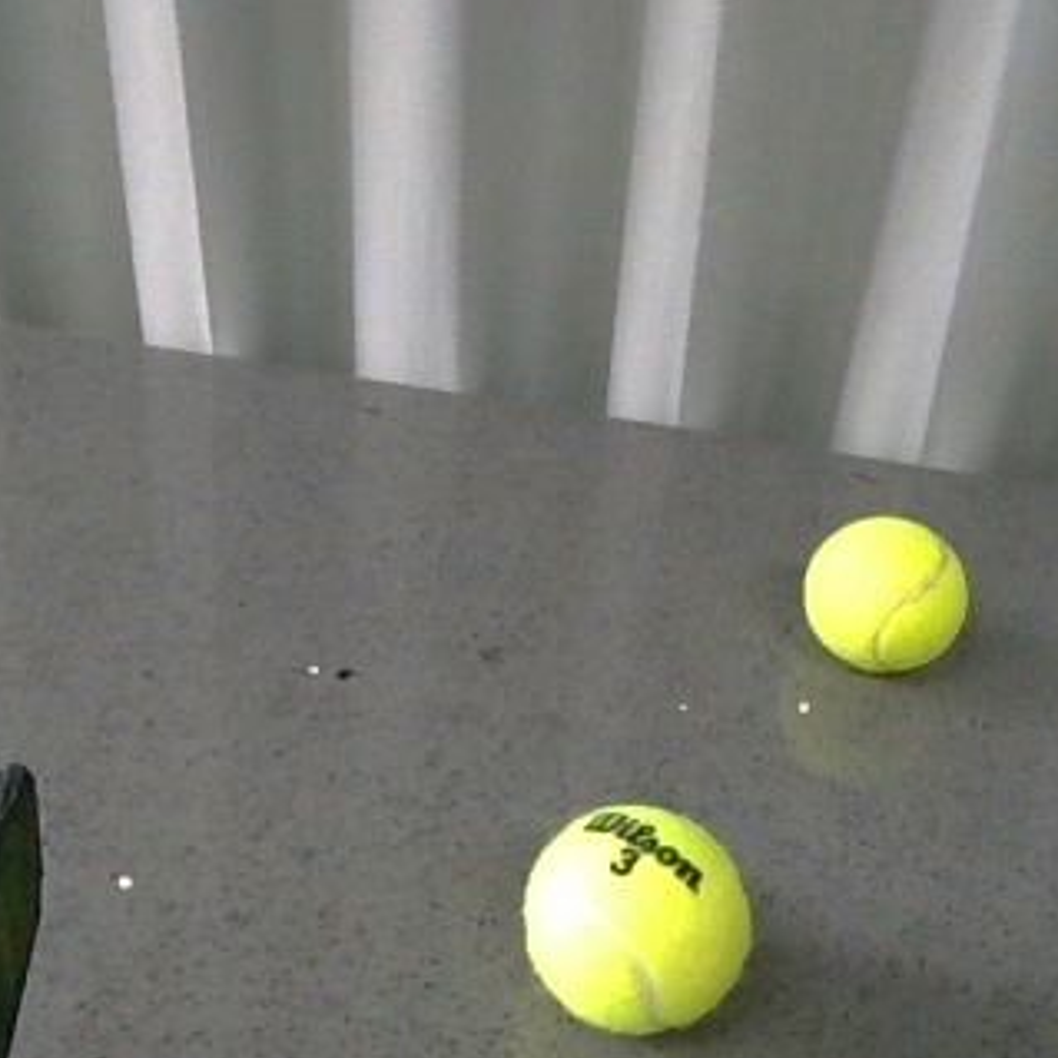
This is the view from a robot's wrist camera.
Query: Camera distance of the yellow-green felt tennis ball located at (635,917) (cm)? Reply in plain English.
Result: The distance between the lens and the yellow-green felt tennis ball located at (635,917) is 37.6 cm.
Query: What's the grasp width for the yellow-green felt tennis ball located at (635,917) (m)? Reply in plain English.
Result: The yellow-green felt tennis ball located at (635,917) is roughly 0.067 m across.
